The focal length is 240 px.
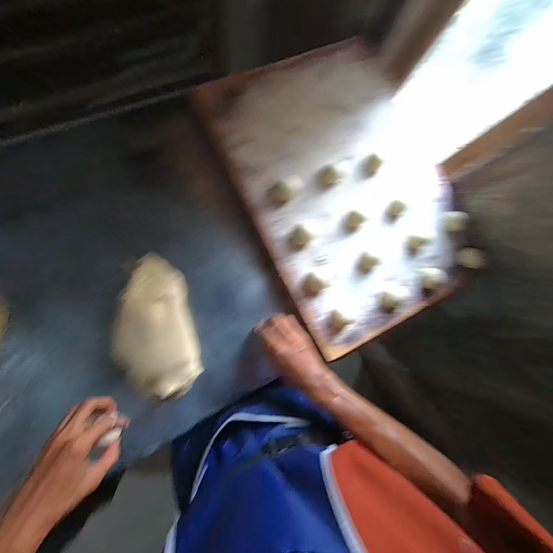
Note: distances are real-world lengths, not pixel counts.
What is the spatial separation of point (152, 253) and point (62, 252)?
154 millimetres

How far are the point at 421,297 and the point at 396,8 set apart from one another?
1.945ft

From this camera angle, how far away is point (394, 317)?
47.5 cm

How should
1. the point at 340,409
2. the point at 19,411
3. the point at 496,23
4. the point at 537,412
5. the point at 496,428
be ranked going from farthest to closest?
the point at 496,428, the point at 537,412, the point at 496,23, the point at 19,411, the point at 340,409

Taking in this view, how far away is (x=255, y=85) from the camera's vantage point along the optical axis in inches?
20.48

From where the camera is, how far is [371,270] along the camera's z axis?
0.476 meters

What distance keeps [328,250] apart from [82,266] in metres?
0.470

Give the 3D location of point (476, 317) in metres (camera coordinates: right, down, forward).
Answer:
(0.585, 0.121, 0.687)

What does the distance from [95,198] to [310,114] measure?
476 millimetres

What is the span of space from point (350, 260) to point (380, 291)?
8.7cm

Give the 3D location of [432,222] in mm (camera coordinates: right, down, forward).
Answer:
(342, -119, 516)

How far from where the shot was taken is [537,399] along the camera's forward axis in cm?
55.0

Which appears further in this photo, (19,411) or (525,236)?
(525,236)

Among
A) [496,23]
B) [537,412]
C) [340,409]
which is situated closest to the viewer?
[340,409]

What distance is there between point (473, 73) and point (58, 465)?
0.984 meters

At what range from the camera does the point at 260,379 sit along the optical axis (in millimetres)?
461

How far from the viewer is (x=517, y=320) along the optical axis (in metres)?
0.558

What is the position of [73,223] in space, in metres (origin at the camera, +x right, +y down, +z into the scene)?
(-0.374, -0.098, 0.434)

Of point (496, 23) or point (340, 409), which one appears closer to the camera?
point (340, 409)

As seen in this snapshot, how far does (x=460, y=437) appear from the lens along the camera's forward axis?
31.95 inches

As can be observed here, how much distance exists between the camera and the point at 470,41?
498 millimetres

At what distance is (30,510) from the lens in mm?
253

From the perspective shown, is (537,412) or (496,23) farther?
(537,412)
